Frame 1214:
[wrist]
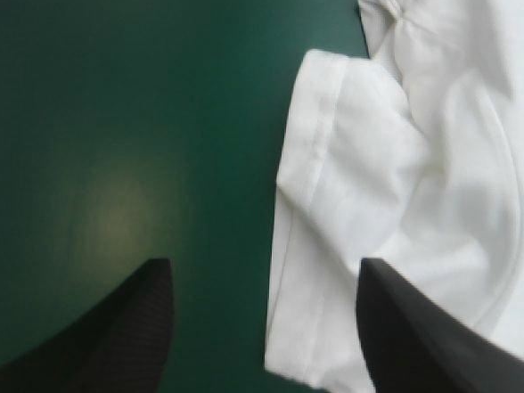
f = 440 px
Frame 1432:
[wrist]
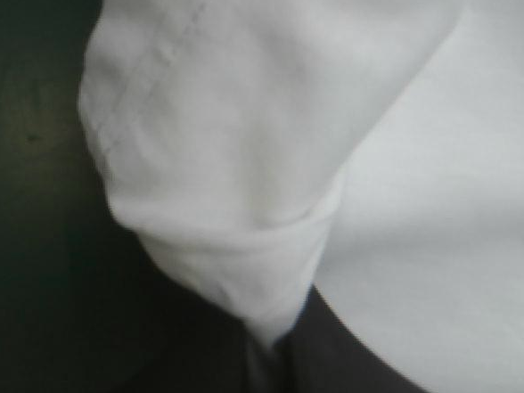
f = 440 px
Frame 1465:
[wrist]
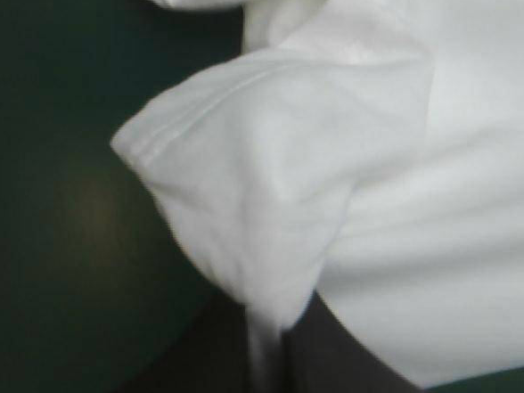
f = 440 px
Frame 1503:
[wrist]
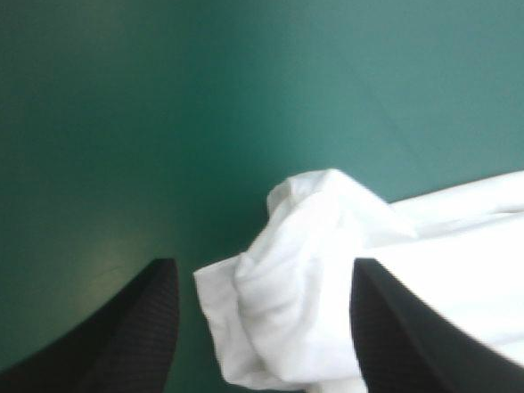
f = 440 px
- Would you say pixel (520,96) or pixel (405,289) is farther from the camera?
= pixel (520,96)
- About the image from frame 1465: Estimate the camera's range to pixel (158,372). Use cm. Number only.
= 6.9
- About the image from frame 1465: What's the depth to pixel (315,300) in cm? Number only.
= 9.4
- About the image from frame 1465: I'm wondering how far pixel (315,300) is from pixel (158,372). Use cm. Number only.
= 3.7
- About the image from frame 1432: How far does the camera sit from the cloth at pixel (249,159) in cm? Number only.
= 9.7
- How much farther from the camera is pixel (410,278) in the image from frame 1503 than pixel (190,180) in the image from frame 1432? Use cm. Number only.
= 15.0
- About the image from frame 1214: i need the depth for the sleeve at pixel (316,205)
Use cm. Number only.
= 22.8
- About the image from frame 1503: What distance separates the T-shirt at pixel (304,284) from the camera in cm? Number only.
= 23.1
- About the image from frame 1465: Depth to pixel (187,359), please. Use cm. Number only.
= 7.3
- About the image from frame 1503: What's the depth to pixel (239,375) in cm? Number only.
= 25.0
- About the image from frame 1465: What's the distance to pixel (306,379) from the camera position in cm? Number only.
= 6.7
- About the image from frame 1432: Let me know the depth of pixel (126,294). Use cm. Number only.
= 11.9
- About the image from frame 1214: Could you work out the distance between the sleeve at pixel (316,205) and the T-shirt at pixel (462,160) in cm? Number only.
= 7.2
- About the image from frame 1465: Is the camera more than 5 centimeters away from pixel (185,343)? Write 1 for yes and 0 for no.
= 1
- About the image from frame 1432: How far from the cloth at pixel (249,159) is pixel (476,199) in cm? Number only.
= 6.4
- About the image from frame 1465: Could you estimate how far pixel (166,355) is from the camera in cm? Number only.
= 7.5
